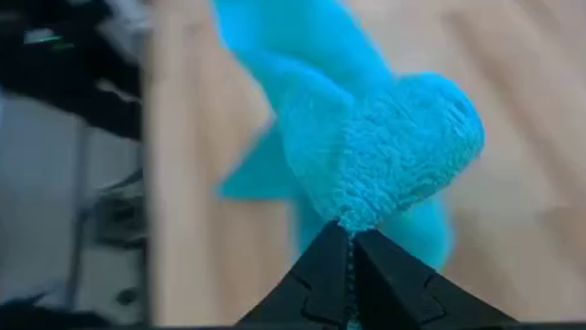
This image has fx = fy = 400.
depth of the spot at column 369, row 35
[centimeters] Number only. 31.6
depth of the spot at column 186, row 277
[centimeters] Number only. 34.9
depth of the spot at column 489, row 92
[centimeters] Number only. 23.9
